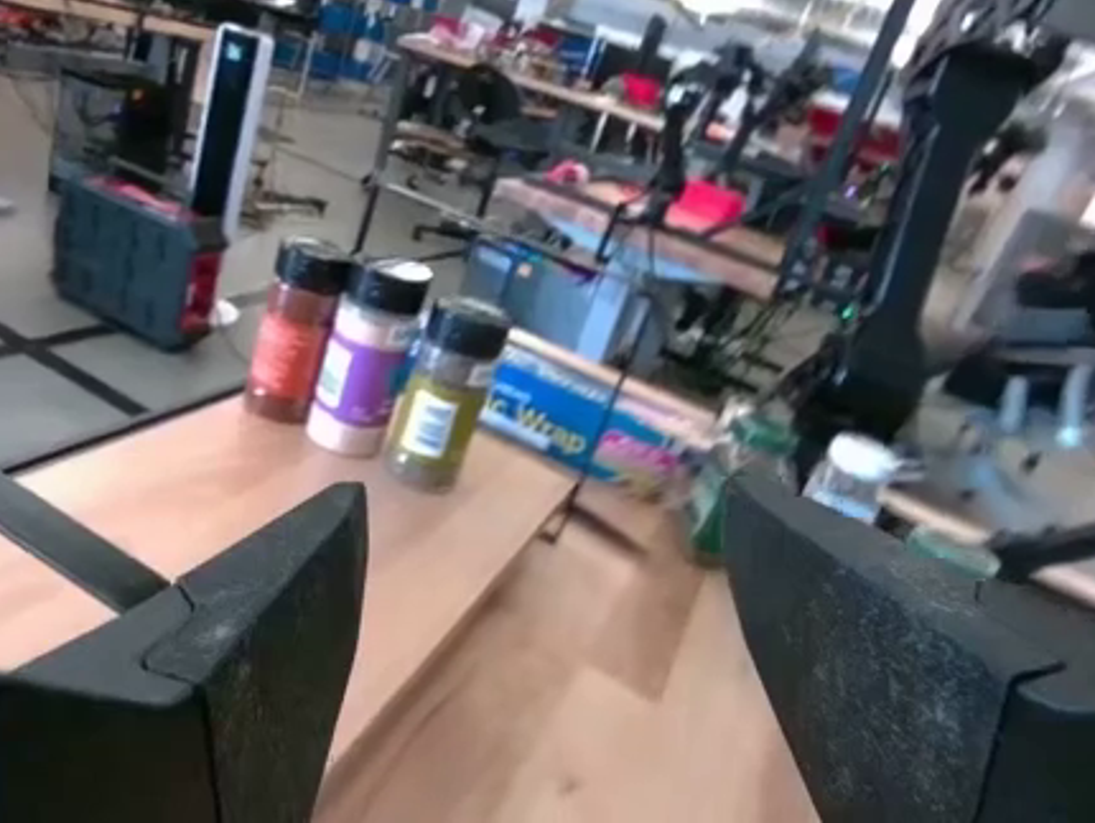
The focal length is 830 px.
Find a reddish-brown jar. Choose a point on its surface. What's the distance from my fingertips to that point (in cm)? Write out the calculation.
Where the fingertips would meet: at (537, 516), depth ≈ 11.0 cm
Reddish-brown jar: at (311, 263), depth ≈ 45.5 cm
Forward = object depth - fingertip depth = 45.5 - 11.0 = 34.5 cm
Right of the fingertips ≈ -9.2 cm
Down from the fingertips ≈ -7.9 cm
Straight-line distance = sqrt(forward^2 + right^2 + down^2) = sqrt(34.5^2 + (-9.2)^2 + (-7.9)^2) = 36.6 cm
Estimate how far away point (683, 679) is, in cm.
45.5
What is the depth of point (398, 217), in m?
4.185
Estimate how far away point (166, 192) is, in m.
2.683
